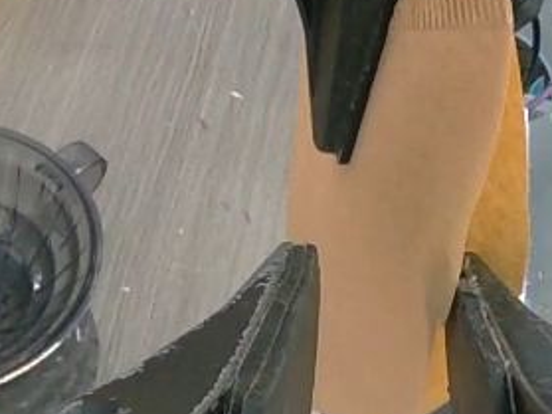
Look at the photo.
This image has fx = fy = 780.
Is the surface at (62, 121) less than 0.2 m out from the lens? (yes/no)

No

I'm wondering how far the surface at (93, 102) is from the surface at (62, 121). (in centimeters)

2.5 cm

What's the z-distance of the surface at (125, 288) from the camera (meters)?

0.477 m

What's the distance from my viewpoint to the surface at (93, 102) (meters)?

0.527 m

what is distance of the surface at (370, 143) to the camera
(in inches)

6.3 in

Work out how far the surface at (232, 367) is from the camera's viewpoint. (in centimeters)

8.9 cm

